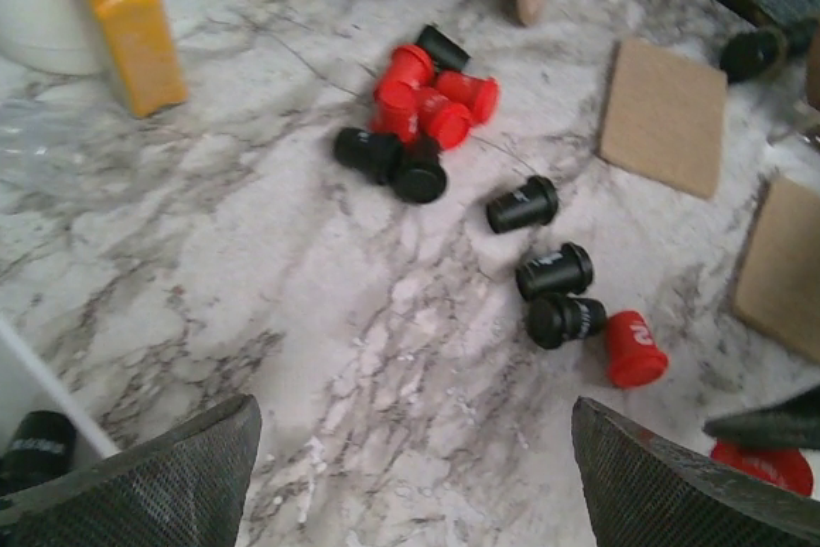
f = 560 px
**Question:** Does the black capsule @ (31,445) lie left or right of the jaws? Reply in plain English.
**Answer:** Relative to the end effector, the black capsule @ (31,445) falls on the left.

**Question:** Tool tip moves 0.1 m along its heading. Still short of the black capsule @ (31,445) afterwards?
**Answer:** nope

